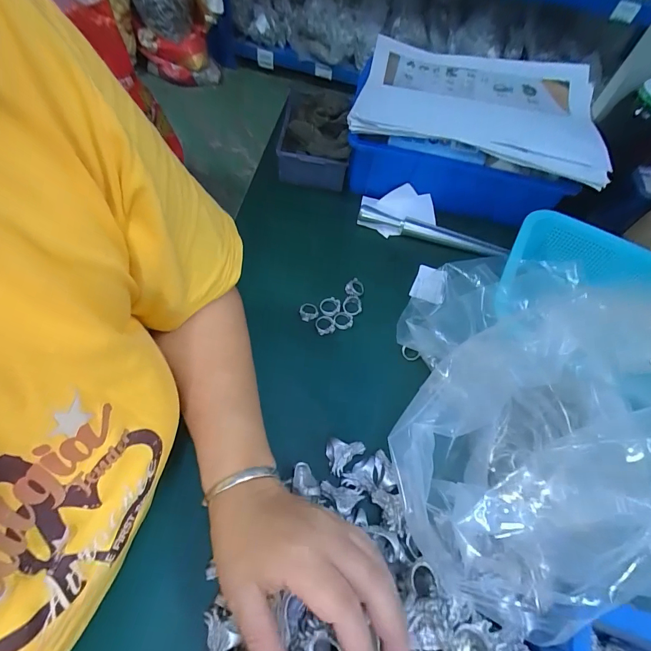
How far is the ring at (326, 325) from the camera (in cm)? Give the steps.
Edges: (315, 325), (335, 325)
Real span ≈ 2.3 cm
Span in pixels = 335 − 315 = 20 px
Focal length ≈ 370 px
Distance = focal length × real span ÷ span in pixels = 370 × 2.3 ÷ 20 = 42.5 cm
